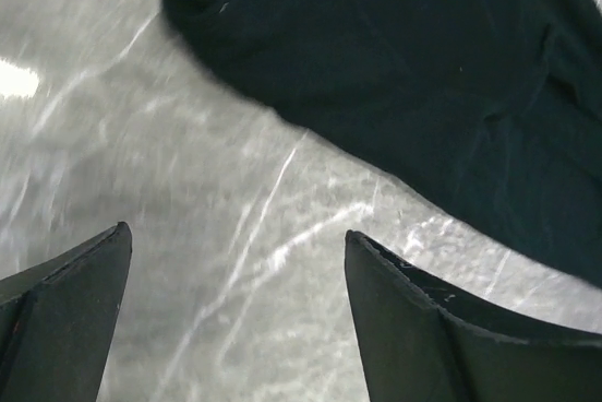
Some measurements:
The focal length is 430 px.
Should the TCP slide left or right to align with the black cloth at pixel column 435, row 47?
right

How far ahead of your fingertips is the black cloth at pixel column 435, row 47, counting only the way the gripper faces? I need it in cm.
approx. 22.1 centimeters

